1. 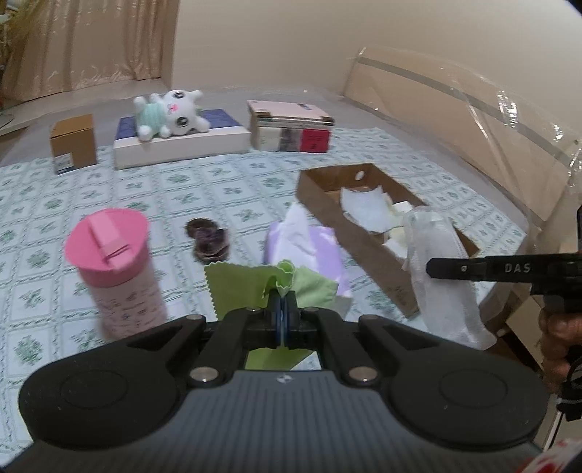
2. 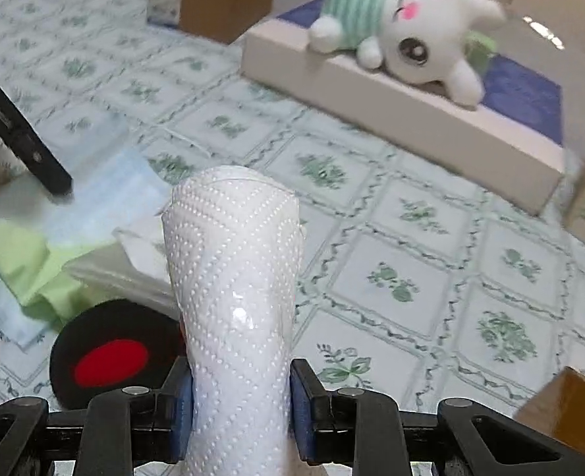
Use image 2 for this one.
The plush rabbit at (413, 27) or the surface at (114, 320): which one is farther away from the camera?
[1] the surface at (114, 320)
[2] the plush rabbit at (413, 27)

2

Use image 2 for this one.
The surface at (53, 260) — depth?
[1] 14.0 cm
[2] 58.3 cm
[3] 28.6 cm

3

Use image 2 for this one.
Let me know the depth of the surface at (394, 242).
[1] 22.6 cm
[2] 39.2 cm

2

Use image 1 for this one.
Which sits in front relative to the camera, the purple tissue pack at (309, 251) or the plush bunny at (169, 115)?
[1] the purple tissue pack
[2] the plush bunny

1

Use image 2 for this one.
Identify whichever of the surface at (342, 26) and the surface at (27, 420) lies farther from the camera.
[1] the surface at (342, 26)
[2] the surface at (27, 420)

1

